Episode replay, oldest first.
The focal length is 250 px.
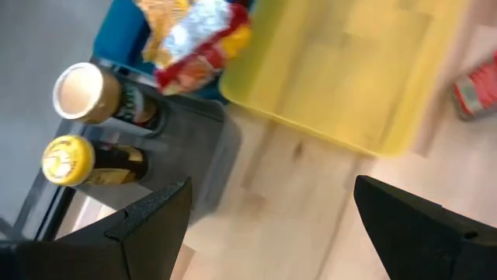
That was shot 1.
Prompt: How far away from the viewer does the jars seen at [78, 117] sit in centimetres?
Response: 24.1 cm

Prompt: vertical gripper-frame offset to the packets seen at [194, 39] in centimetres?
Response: up by 6.6 cm

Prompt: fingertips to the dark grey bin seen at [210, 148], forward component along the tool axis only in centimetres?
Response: 20.7 cm

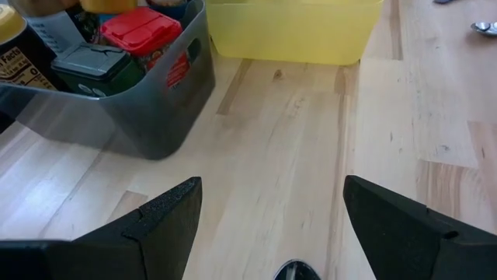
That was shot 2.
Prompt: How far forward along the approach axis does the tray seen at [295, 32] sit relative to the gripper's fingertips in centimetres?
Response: 17.5 cm

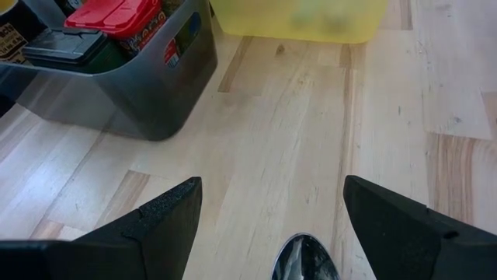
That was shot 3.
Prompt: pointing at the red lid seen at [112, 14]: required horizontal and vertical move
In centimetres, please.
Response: left by 10.9 cm, up by 8.1 cm

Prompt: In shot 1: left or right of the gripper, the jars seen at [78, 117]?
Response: left

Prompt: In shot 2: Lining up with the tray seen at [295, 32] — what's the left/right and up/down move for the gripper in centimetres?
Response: right by 3.3 cm, up by 7.4 cm

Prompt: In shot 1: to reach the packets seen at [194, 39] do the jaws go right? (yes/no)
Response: no

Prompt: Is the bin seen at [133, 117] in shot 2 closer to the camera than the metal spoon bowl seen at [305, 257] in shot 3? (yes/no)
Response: no

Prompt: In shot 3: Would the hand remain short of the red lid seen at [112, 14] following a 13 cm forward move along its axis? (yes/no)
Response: no

